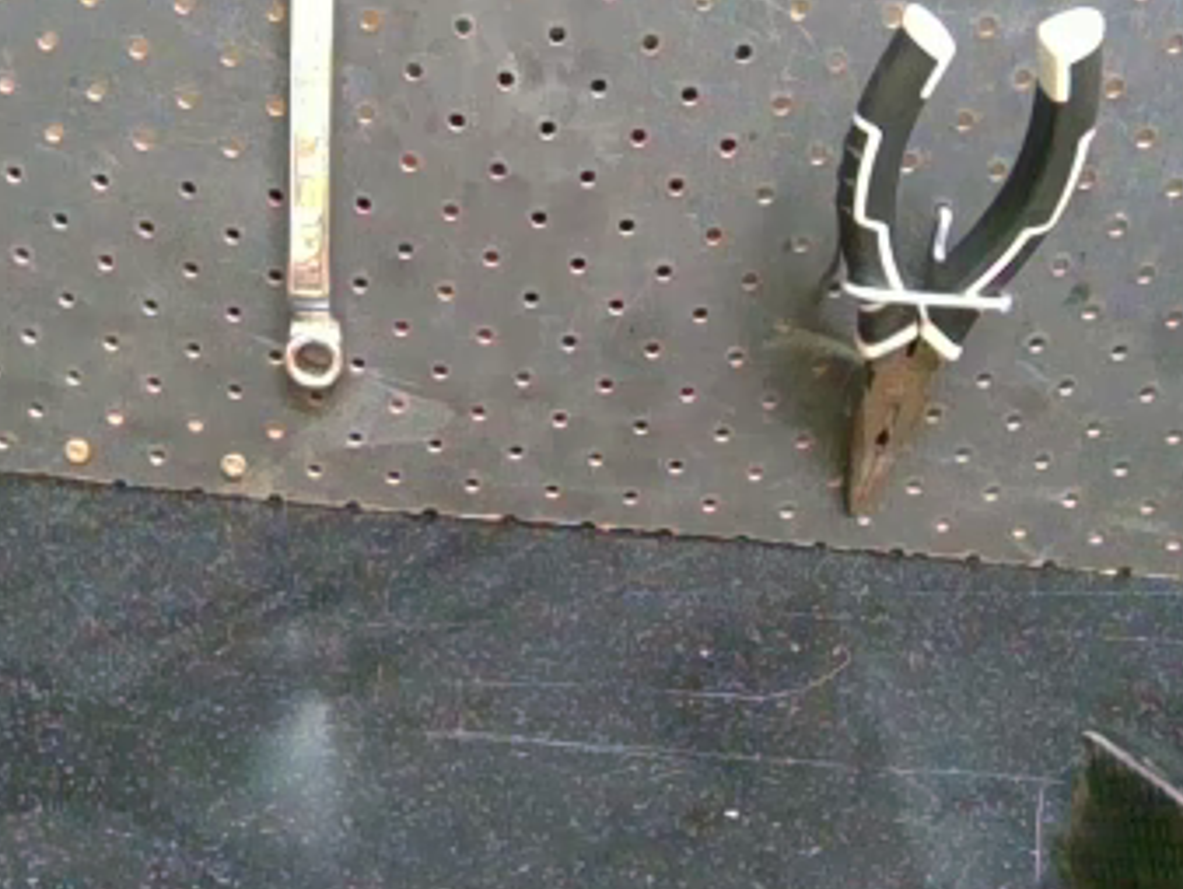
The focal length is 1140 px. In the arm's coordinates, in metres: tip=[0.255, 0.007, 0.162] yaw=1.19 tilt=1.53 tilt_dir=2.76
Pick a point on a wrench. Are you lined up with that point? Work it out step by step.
Wrench: at (306, 75)
Where the gripper would land if it went straight down: below the image
Offset right in the image ≈ -0.066 m
Offset up in the image ≈ 0.243 m
Image right, in the arm's axes = (cos(yaw), sin(yaw)) = (cos(1.19), sin(1.19)) = (0.372, 0.928)
Image up, in the arm's axes = (-sin(yaw), cos(yaw)) = (-0.928, 0.372)
Move = offset right × image right + offset up × image up = -0.066 × (0.372, 0.928) + 0.243 × (-0.928, 0.372) = (-0.250, 0.029) m
Goal = tip + move = (0.255, 0.007) + (-0.250, 0.029) = (0.005, 0.036) m
Length of the move = √((-0.250)² + 0.029²) = 0.252 m
Lined up (within 0.02 m)? 0.252 ≥ 0.02, so no
